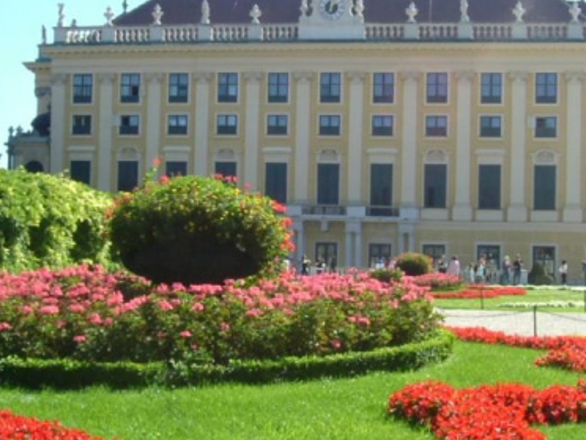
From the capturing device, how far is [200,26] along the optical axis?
2343 inches

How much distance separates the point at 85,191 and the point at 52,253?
5.41m

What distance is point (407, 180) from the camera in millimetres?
57451

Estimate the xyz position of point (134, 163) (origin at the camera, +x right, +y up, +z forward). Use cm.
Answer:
(-976, 349, 6010)

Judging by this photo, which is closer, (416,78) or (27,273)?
(27,273)

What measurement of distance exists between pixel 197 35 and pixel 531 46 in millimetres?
19924

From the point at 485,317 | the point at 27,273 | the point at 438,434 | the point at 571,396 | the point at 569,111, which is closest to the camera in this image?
the point at 438,434

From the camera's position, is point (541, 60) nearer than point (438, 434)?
No

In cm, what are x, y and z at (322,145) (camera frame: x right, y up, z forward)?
(175, 445, 5861)

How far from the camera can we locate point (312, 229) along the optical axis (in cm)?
5737

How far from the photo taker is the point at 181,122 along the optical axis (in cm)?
6007

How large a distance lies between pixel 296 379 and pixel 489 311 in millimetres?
16388

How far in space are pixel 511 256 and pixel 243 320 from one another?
151 feet

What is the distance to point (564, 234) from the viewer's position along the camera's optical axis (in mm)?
55963

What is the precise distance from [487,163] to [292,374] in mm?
47284

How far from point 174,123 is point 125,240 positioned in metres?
44.9

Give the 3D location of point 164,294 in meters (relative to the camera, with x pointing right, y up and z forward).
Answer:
(-1.77, -1.02, 13.40)

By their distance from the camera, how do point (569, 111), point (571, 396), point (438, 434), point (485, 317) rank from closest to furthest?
point (438, 434), point (571, 396), point (485, 317), point (569, 111)

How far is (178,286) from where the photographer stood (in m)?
13.5

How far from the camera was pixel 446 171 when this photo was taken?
5740cm

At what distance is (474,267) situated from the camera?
51.9m

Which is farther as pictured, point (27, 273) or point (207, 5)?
point (207, 5)

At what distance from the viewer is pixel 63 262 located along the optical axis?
36.4 meters
